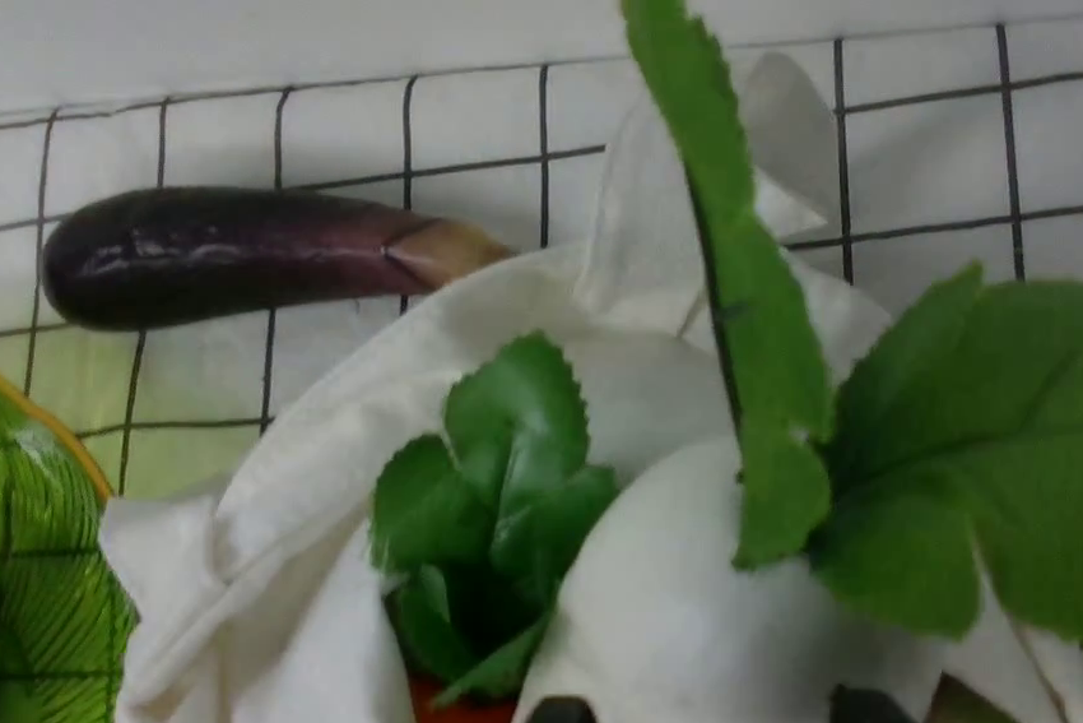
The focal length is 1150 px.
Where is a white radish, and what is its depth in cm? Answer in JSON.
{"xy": [697, 664], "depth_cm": 13.6}
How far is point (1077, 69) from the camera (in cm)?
33.5
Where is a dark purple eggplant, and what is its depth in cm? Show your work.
Location: (227, 250)
Endpoints: (40, 273), (453, 219)
Apparent size = √((453 − 40)² + (273 − 219)²) = 417 px
Physical size ≈ 13.6 cm
Depth = focal length × physical size ÷ apparent size = 1150 × 13.6 ÷ 417 = 37.5 cm
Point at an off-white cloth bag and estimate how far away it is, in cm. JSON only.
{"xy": [251, 664], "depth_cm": 22.0}
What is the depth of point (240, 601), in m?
0.217
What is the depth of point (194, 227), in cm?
35.3
